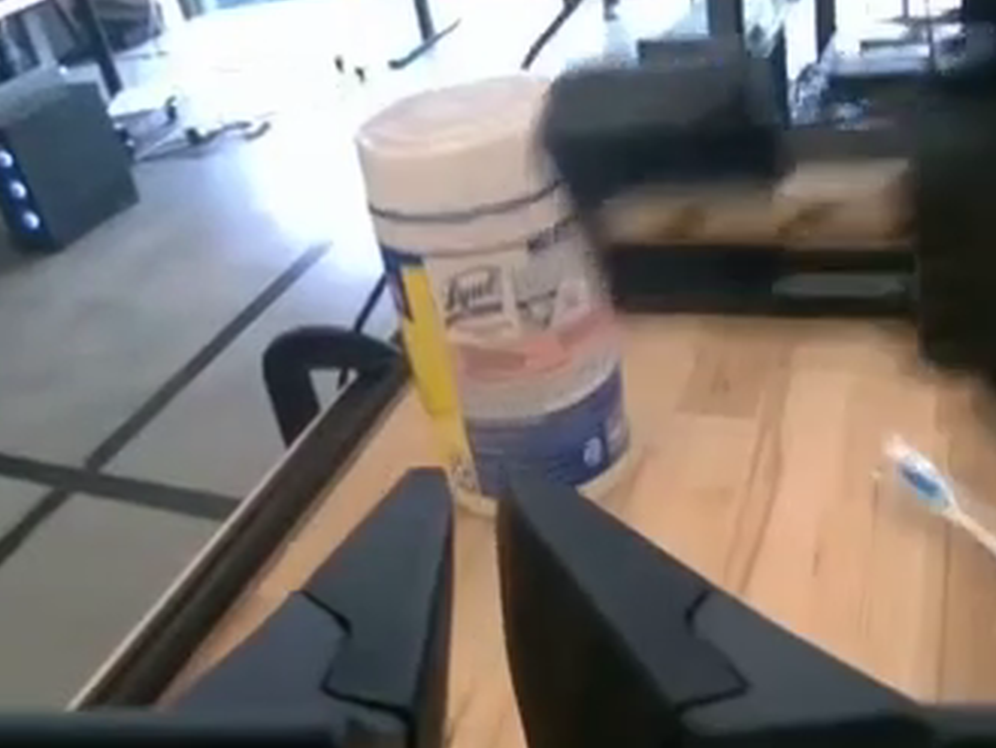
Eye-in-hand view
**Question:** Measuring x from the photo's centre, increasing to the right, is the loose blue toothbrush located at column 991, row 537's horizontal error negative or positive?
**Answer:** Positive.

**Question:** With pixel x increasing to the right, is the loose blue toothbrush located at column 991, row 537's x-coordinate minus the image centre's x positive or negative?
**Answer:** Positive.

